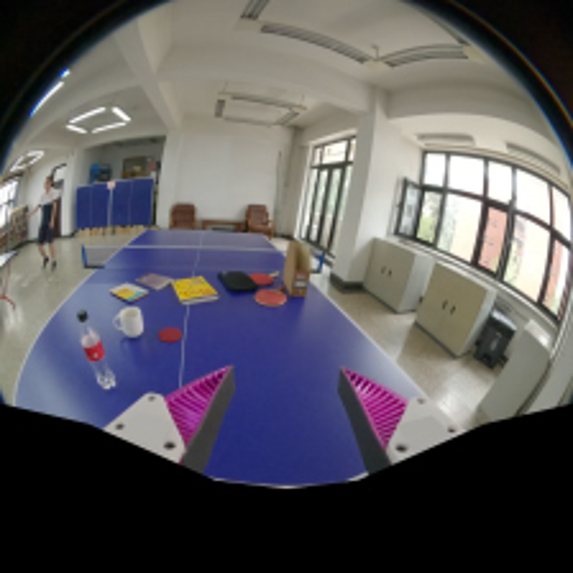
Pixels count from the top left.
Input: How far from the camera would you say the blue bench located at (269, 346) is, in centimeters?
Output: Approx. 78.9 cm.
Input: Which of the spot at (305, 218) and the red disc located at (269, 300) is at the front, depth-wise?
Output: The red disc located at (269, 300).
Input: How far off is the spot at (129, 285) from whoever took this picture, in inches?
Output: Approx. 39.4 in.
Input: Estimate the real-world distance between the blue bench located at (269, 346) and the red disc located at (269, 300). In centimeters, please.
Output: Approx. 36.1 cm.
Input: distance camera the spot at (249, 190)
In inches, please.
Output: Approx. 244.3 in.
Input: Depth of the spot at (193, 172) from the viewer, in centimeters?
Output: Approx. 539.8 cm.
